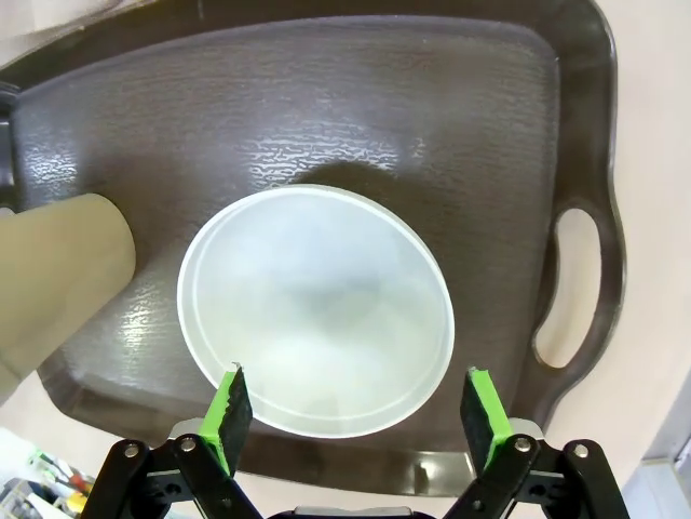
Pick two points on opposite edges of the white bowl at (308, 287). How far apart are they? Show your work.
Real size: about 11.3 cm
Edges: (205, 224), (429, 395)
Size in pixels = sqrt((429 - 205)^2 + (395 - 224)^2) = 282 px
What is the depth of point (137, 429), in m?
0.260
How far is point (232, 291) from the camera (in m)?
0.181
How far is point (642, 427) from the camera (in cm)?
21.3
